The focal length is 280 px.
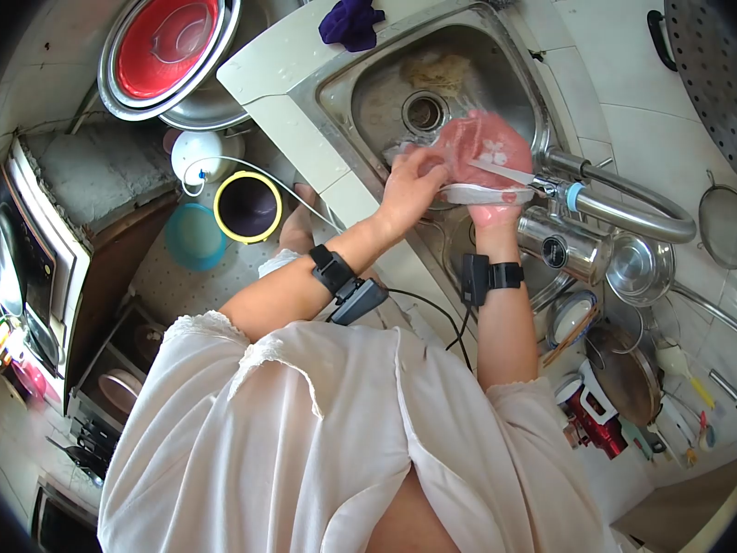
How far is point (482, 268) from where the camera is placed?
1.164 feet

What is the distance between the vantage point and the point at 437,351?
0.35m

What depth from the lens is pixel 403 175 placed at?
1.152 feet

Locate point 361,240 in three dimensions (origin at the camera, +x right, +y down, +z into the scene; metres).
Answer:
(-0.008, -0.040, 0.320)

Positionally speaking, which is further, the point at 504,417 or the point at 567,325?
the point at 567,325

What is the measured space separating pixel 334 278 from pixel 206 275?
1.24 metres

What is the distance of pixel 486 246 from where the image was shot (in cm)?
38.0

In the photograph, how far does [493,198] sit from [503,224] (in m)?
0.04

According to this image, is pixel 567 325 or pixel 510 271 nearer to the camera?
pixel 510 271

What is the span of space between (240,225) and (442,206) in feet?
3.17

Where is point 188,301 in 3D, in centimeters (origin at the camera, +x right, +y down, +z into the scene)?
(-100.4, 13.7, 134.6)

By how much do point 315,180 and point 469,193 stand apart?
0.23m

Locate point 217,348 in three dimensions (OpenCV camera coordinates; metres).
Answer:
(-0.136, 0.064, 0.223)

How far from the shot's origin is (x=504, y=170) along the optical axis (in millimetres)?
307

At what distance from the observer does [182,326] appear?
23.7 centimetres

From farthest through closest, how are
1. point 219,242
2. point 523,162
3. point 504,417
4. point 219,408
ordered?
point 219,242, point 523,162, point 504,417, point 219,408

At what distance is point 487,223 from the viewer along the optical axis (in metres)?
0.38

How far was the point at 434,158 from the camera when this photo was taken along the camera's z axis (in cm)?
37.8

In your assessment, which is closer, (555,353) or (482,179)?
(482,179)

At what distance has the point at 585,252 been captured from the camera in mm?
201

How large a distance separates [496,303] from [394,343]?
161mm

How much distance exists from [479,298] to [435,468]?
0.828ft

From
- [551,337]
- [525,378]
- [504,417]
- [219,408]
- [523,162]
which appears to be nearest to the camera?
[219,408]
